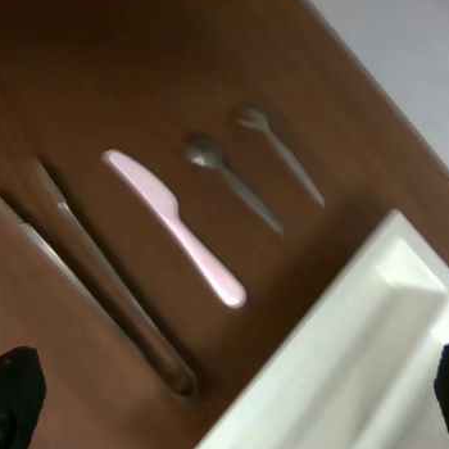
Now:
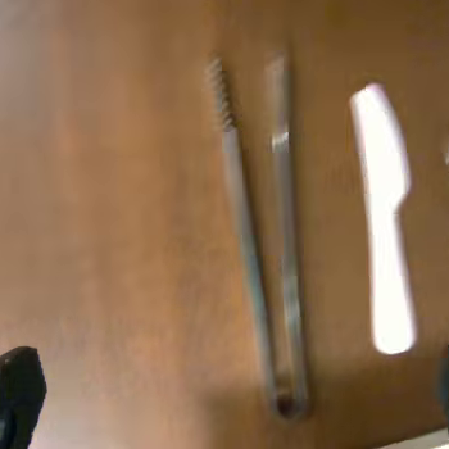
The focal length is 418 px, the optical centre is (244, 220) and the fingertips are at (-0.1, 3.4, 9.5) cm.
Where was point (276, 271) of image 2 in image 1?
[122, 302]
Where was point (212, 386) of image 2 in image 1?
[127, 413]
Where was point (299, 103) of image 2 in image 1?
[67, 185]
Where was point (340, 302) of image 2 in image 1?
[180, 294]
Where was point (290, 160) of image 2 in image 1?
[80, 222]
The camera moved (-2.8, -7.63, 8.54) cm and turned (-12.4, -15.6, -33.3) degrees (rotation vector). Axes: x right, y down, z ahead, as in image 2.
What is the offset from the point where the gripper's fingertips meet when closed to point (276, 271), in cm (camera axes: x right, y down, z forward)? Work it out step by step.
Match in image 1: (122, 302)
Lens distortion: small
Corrected for the turn = (122, 302) rotated by (12.4, 15.6, 33.3) degrees = (235, 169)
Shift in y = 169 − 271 = -102 px
Pixels from centre = 169 − 220 = -51 px
Depth = (focal length × move down − pixels from centre × move ahead) / shift = (418 × (-7.63) − (-51) × 8.54) / (-102) = (-3189.34 − (-435.54)) / (-102) = -2753.8 / (-102) = 27.0 cm
Right of the camera = (x − centre x) × depth / focal length = (276 − 244) × 27.0 / 418 = 2.1 cm
Down from the camera = (y − centre y) × depth / focal length = (271 − 220) × 27.0 / 418 = 3.3 cm
From the fingertips = (right, down, depth) − fingertips = (2.1, 3.3, 27.0) − (-0.1, 3.4, 9.5) = (2.2, -0.1, 17.5) cm
If I closed now, would that point be between the fingertips? no
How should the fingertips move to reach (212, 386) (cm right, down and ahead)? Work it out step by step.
Match in image 1: (127, 413)
Lens distortion: small
Corrected for the turn = (127, 413) rotated by (12.4, 15.6, 33.3) degrees = (189, 255)
Shift in y = 255 − 386 = -131 px
Pixels from centre = 255 − 220 = 35 px
Depth = (focal length × move down − pixels from centre × move ahead) / shift = (418 × (-7.63) − 35 × 8.54) / (-131) = (-3189.34 − 298.9) / (-131) = -3488.24 / (-131) = 26.6 cm
Right of the camera = (x − centre x) × depth / focal length = (212 − 244) × 26.6 / 418 = -2.0 cm
Down from the camera = (y − centre y) × depth / focal length = (386 − 220) × 26.6 / 418 = 10.6 cm
From the fingertips = (right, down, depth) − fingertips = (-2.0, 10.6, 26.6) − (-0.1, 3.4, 9.5) = (-1.9, 7.2, 17.1) cm
If I closed now, would that point be between the fingertips? no
